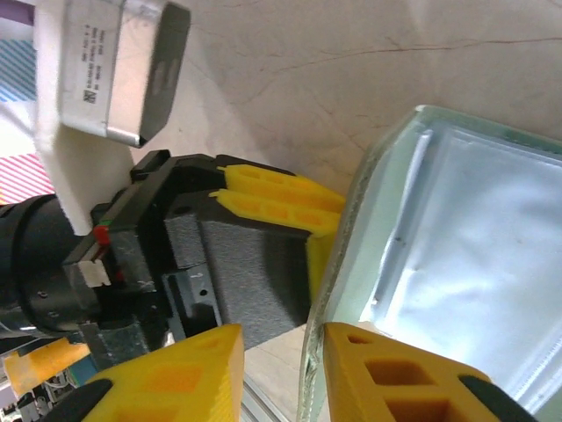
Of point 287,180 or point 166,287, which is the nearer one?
point 166,287

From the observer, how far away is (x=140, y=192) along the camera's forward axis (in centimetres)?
12.0

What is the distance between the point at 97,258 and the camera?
0.325ft

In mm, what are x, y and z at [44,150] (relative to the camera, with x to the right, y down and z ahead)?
(-71, -19, 105)

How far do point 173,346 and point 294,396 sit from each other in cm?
19.8

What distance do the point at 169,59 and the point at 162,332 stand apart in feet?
0.301

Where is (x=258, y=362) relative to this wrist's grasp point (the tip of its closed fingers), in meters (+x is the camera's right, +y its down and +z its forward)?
(-0.016, 0.081, 0.173)

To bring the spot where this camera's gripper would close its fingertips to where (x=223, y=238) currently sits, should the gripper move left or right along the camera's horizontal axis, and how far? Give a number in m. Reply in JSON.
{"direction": "left", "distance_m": 0.018}

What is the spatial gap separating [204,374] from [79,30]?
0.308ft

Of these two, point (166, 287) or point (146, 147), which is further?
point (146, 147)

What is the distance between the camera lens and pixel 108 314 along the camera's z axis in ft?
0.345

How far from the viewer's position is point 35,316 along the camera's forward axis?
0.127 m

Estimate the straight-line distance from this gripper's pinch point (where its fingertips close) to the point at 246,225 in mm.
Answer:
37

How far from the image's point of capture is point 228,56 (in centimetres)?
19.6

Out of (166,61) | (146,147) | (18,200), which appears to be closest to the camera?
(166,61)

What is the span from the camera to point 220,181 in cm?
14.7

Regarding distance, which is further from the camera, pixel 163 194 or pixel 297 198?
pixel 297 198

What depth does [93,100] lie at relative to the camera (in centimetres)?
9.9

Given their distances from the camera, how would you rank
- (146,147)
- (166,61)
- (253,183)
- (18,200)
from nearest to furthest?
(166,61) → (253,183) → (146,147) → (18,200)

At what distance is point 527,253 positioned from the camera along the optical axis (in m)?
0.111

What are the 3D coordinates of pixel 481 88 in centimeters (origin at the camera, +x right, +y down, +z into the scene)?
(6.7, -4.1, 11.2)

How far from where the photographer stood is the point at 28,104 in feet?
1.822

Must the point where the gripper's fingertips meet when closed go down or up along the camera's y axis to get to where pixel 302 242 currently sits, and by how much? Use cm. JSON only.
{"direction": "up", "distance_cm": 2.6}

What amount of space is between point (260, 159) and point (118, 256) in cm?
11.4

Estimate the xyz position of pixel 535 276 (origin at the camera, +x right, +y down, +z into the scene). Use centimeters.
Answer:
(8.4, 2.1, 11.1)

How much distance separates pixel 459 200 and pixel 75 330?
152 mm

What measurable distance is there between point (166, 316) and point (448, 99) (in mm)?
124
